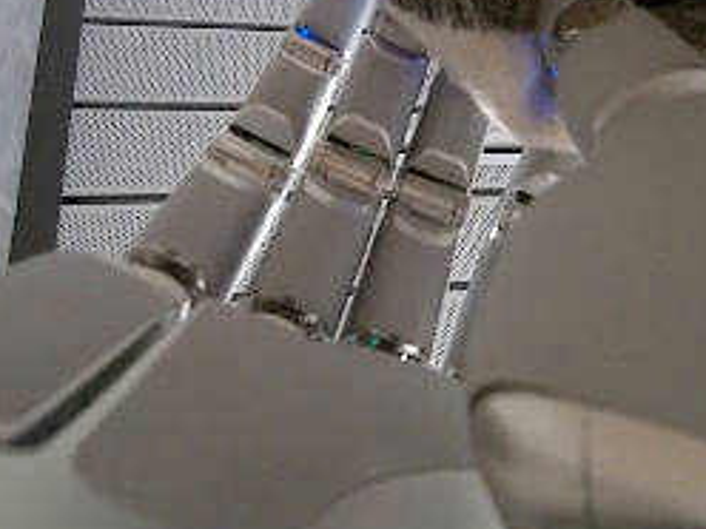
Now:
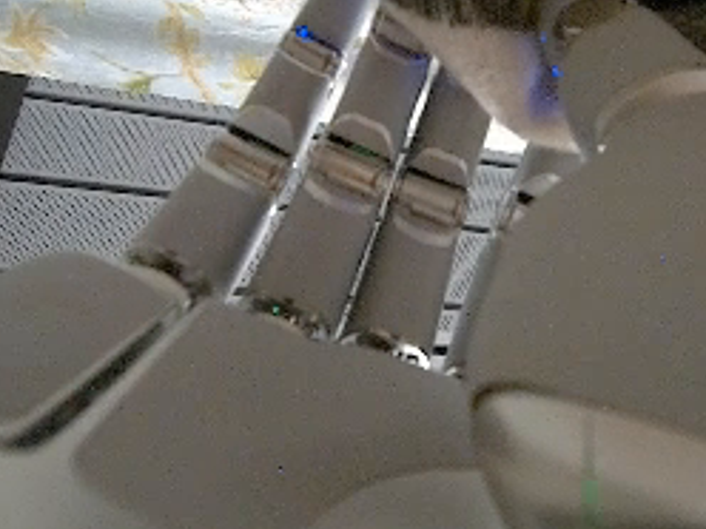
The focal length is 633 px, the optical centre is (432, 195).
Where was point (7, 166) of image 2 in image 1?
[87, 11]
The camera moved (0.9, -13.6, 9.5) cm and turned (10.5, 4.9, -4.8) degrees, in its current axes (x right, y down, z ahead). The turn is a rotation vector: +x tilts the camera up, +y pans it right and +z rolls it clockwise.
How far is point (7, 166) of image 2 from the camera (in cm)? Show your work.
Match in image 1: (87, 11)
Lens distortion: small, but non-square pixels can throw off triangulation
Depth by eye ≈ 131.7 cm
